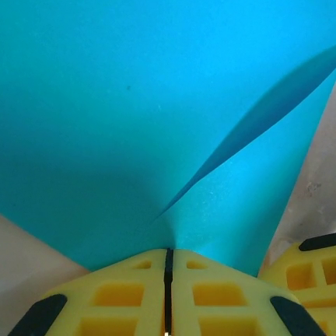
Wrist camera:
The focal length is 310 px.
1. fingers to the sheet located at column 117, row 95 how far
5.5 centimetres
